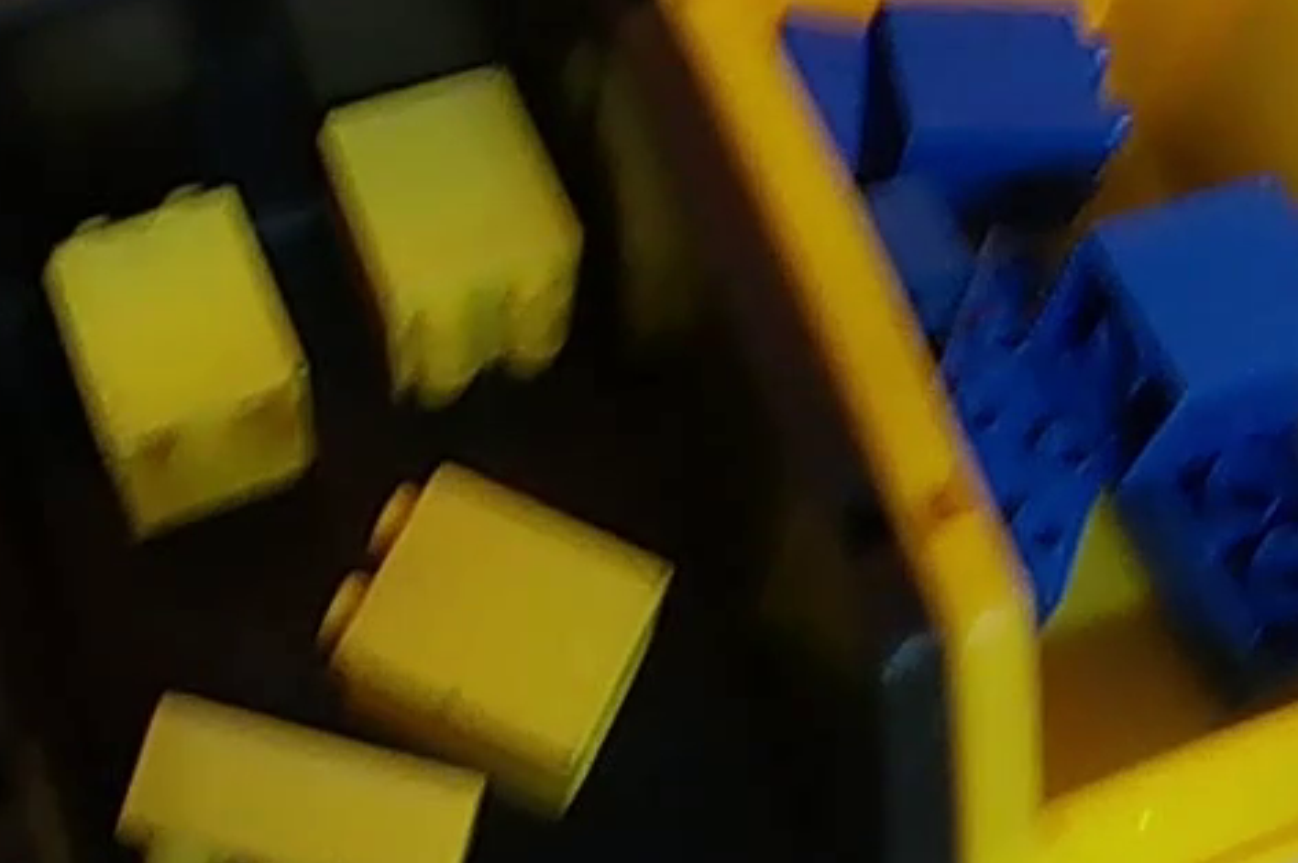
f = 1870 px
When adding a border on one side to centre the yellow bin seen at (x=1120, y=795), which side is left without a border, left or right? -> Left
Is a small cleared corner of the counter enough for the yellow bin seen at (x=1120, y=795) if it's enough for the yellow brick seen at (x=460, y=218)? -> No
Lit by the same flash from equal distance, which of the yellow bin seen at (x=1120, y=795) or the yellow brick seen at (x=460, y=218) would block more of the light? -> The yellow bin
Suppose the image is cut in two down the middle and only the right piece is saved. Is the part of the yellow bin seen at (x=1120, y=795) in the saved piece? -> Yes
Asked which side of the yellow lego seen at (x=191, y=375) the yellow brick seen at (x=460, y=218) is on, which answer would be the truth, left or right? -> Right
